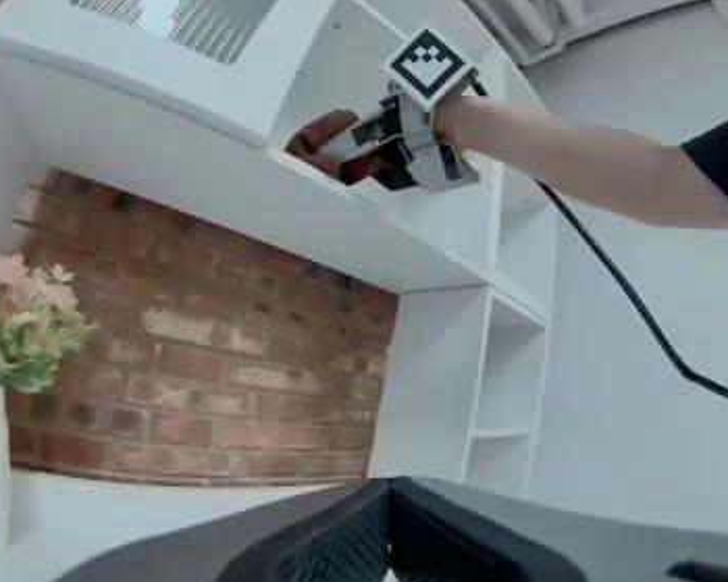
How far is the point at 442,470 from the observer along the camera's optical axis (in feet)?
1.542

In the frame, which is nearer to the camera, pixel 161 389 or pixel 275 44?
pixel 275 44

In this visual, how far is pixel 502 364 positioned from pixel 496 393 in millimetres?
75

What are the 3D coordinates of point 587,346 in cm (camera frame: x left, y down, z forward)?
(-73.5, 16.8, 88.3)

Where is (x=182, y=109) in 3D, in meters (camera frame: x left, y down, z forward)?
(0.161, -0.164, 0.243)

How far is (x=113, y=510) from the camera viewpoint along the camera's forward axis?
12.90 inches

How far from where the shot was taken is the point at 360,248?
49.2cm

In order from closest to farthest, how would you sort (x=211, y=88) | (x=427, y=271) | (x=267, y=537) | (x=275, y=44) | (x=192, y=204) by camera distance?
(x=267, y=537), (x=211, y=88), (x=275, y=44), (x=192, y=204), (x=427, y=271)

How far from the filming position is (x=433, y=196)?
0.683 meters

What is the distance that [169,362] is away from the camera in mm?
482

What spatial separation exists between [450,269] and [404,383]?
0.828 feet

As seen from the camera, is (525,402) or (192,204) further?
(525,402)

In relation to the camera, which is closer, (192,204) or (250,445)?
(192,204)

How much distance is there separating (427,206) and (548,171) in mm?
421

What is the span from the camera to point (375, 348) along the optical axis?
0.751 metres

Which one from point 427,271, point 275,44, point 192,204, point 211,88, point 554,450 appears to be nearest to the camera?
point 211,88

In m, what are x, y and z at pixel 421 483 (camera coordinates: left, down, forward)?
(-0.019, 0.066, 0.094)

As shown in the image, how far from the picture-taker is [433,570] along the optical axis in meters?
0.069

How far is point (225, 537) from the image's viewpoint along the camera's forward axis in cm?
6.1

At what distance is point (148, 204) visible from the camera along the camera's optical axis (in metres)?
0.483

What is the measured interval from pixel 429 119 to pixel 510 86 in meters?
0.711

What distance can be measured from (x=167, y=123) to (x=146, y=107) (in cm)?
2.6

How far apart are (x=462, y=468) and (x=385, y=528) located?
1.438ft
